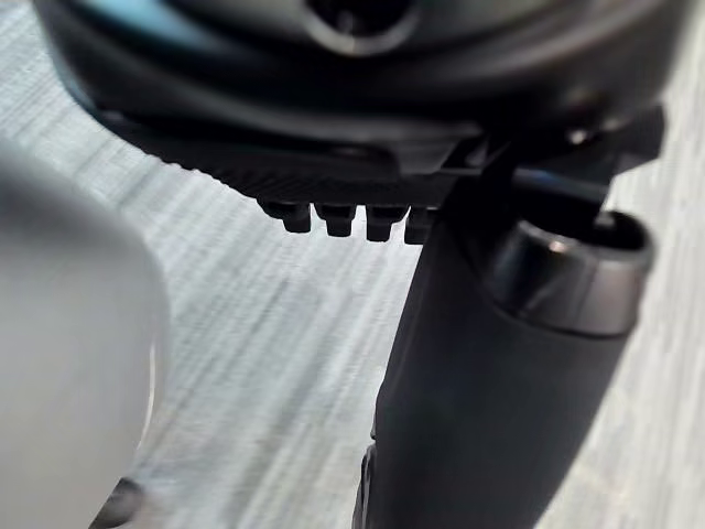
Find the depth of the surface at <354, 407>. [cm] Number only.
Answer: 61.0
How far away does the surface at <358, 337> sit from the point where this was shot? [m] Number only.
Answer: 0.628
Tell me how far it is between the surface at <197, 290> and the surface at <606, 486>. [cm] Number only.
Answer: 114.1
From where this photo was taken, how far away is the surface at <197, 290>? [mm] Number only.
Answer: 518
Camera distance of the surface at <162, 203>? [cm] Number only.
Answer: 51.0
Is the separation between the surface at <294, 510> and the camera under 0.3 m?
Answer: no
